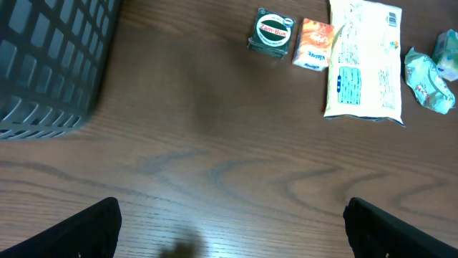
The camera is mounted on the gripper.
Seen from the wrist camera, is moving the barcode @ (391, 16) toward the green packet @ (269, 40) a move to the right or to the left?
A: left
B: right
A

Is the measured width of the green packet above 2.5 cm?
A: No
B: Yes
B

